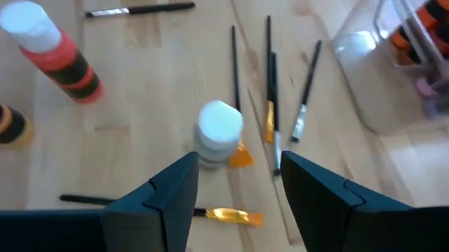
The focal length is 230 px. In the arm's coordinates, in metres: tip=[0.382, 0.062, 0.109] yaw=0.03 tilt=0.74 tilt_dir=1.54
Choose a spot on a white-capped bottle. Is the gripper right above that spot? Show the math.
White-capped bottle: pixel (219, 133)
Where the gripper would land: (227, 189)
Gap right in the image ≈ -0.012 m
Gap up in the image ≈ 0.022 m
Image right, in the arm's axes = (cos(yaw), sin(yaw)) = (cos(0.03), sin(0.03)) = (1.000, 0.030)
Image up, in the arm's axes = (-sin(yaw), cos(yaw)) = (-0.030, 1.000)
Move = gap right × image right + gap up × image up = -0.012 × (1.000, 0.030) + 0.022 × (-0.030, 1.000) = (-0.013, 0.022) m
Target = tip + move = (0.382, 0.062) + (-0.013, 0.022) = (0.369, 0.084) m
Distance to move = √((-0.013)² + 0.022²) = 0.026 m
Lined up (within 0.02 m)? 0.026 ≥ 0.02, so no
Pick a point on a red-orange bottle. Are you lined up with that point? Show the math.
Red-orange bottle: pixel (60, 52)
Where the gripper would land: (227, 189)
Gap right in the image ≈ -0.130 m
Gap up in the image ≈ 0.090 m
Image right, in the arm's axes = (cos(yaw), sin(yaw)) = (cos(0.03), sin(0.03)) = (1.000, 0.030)
Image up, in the arm's axes = (-sin(yaw), cos(yaw)) = (-0.030, 1.000)
Move = gap right × image right + gap up × image up = -0.130 × (1.000, 0.030) + 0.090 × (-0.030, 1.000) = (-0.133, 0.086) m
Target = tip + move = (0.382, 0.062) + (-0.133, 0.086) = (0.249, 0.148) m
Distance to move = √((-0.133)² + 0.086²) = 0.158 m
Lined up (within 0.02 m)? 0.158 ≥ 0.02, so no
